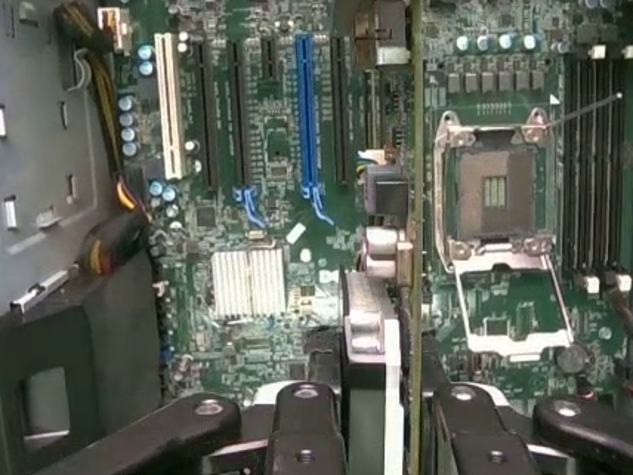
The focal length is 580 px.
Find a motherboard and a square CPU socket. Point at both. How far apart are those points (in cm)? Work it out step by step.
Motherboard: at (271, 127), depth ≈ 36.0 cm
Square CPU socket: at (494, 209), depth ≈ 36.9 cm
Difference in the image plane ≈ 14.9 cm
Depth difference = 36.9 - 36.0 = 0.9 cm
Straight-line distance = √(difference in the image plane² + depth difference²) = √(14.9² + 0.9²) = 14.9 cm
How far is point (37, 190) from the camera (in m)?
0.269
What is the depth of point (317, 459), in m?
0.083
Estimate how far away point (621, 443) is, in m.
0.090
